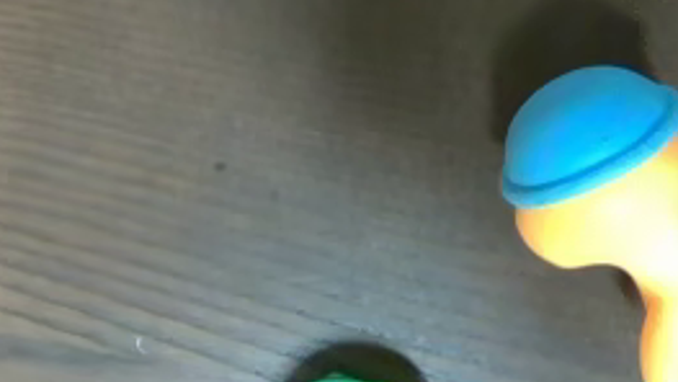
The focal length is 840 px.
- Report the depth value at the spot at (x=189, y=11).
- 11.0 in.
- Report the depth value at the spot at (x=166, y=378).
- 10.9 in.
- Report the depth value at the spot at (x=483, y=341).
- 10.4 in.
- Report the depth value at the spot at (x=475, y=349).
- 10.4 in.
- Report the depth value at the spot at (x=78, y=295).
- 11.1 in.
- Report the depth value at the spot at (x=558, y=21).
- 10.4 in.
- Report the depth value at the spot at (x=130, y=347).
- The camera is 10.9 in from the spot at (x=130, y=347).
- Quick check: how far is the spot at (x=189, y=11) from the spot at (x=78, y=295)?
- Around 4.0 in.
